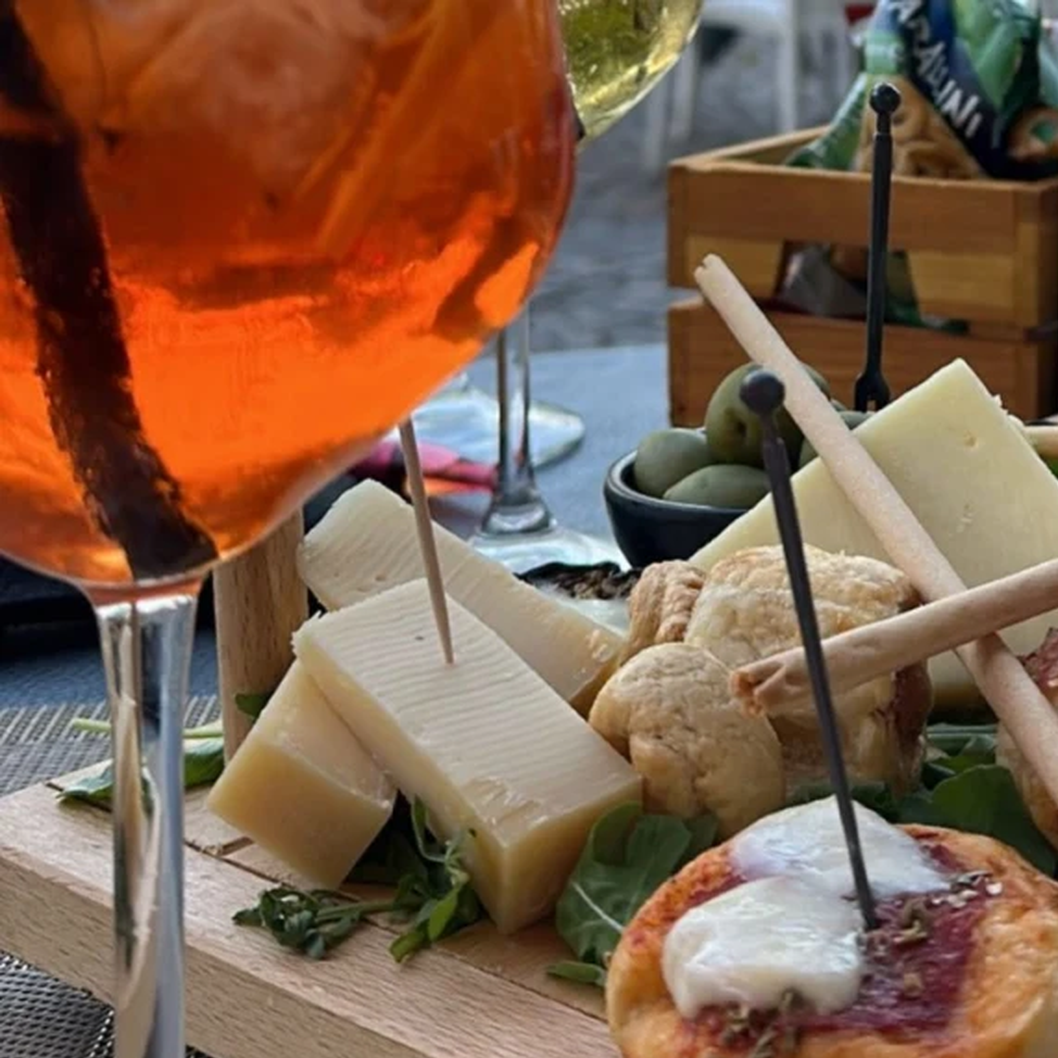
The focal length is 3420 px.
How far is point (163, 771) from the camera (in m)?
0.423
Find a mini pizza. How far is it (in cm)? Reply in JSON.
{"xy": [851, 995], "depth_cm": 45.5}
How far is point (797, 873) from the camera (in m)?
0.474
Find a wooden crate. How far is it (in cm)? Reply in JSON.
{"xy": [832, 208], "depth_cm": 108.5}
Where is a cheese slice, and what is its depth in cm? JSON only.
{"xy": [945, 499], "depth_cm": 62.1}
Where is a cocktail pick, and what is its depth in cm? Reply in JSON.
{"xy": [805, 616], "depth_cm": 46.0}
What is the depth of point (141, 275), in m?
0.379
